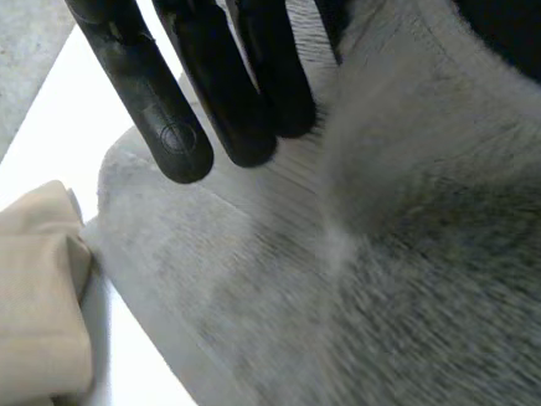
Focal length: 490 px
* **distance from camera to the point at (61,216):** 13 inches
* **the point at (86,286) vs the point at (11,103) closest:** The point at (86,286)
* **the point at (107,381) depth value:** 9 inches
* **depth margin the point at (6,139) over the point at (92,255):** 12 inches
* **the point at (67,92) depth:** 19 inches
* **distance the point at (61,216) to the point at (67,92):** 8 inches
